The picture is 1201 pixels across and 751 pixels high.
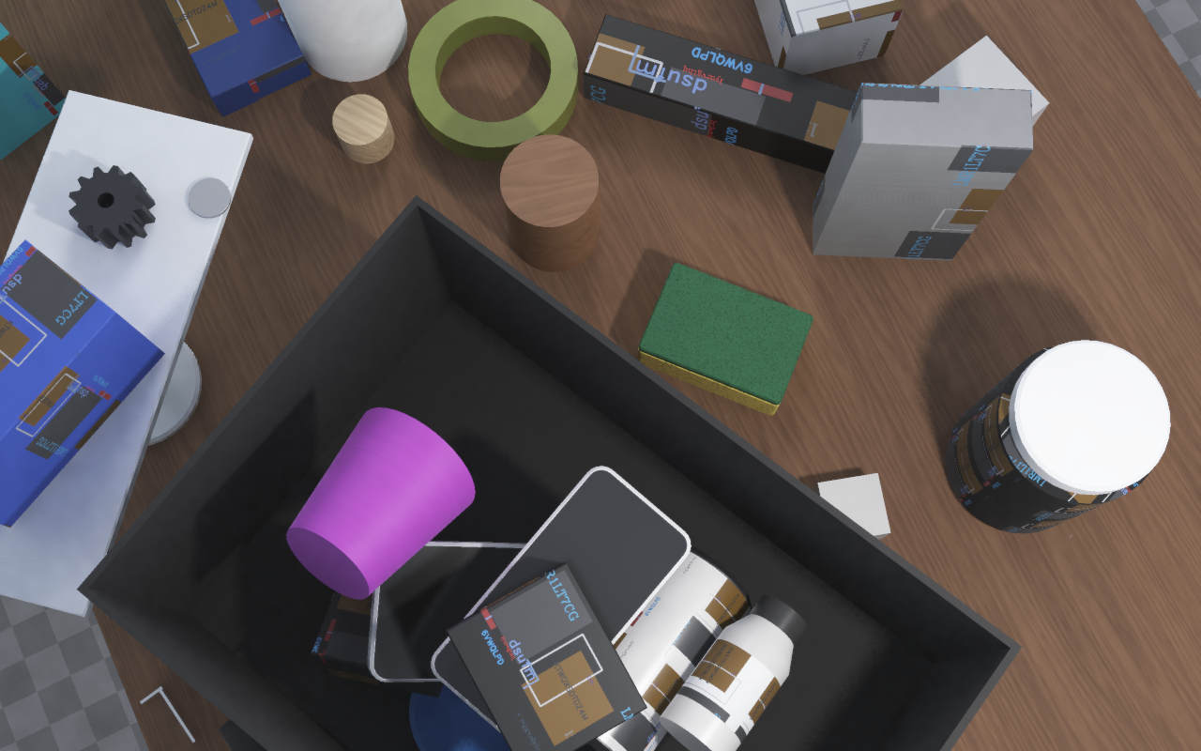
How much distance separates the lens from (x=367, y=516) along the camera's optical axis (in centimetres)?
68.1

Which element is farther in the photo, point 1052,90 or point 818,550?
point 1052,90

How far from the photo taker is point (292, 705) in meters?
0.803

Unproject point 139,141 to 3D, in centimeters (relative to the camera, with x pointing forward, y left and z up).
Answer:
(79.4, 26.7, 13.5)

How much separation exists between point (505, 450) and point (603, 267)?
136 millimetres

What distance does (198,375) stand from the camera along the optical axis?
86.7 centimetres

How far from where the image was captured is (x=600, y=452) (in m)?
0.857

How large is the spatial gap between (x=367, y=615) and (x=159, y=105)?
1.253 feet

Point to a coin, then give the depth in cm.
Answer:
[209,198], 78.3 cm

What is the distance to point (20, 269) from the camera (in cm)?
69.1

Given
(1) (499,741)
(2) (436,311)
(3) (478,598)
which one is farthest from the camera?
(2) (436,311)

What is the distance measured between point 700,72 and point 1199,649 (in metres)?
0.469

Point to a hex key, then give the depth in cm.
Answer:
(172, 708), 82.0 cm

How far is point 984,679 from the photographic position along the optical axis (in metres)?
0.668

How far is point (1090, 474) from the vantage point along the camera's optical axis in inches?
27.92

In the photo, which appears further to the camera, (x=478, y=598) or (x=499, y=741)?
(x=499, y=741)

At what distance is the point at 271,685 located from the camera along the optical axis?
0.814m

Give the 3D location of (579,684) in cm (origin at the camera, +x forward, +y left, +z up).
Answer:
(69.0, 1.1, -15.5)

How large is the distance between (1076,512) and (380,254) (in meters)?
0.404
